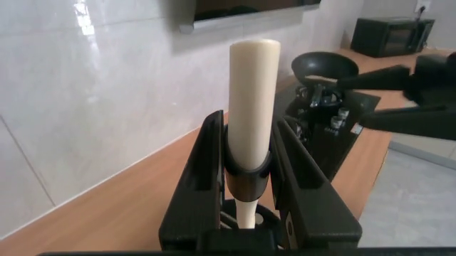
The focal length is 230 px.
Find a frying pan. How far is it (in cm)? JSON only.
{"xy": [325, 67], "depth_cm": 104.1}
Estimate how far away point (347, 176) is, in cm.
61.1
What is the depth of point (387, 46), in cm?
140.7
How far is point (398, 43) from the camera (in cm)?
141.3
